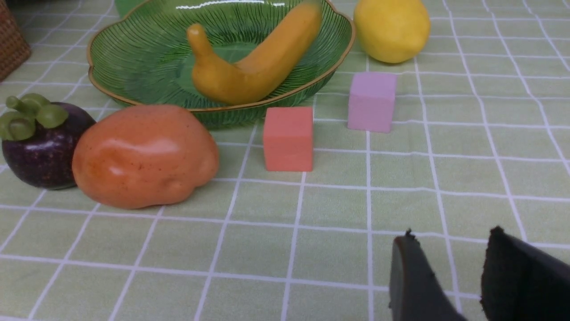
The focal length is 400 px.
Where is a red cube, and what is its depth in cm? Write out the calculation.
Position in the image: (288, 137)
Endpoints: (288, 107), (288, 170)
Size in the image = 170 - 107 = 63 px
True size ~ 4.7 cm
Distance from the camera = focal length * true size / size in the image = 400 * 4.7 / 63 = 29.8 cm
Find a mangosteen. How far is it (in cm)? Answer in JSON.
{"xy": [42, 147], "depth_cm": 27.8}
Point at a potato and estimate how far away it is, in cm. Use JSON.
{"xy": [144, 155], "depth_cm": 25.4}
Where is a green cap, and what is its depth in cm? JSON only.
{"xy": [31, 113], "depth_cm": 27.6}
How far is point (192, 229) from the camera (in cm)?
26.9
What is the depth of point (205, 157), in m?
0.271
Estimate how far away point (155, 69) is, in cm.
42.0
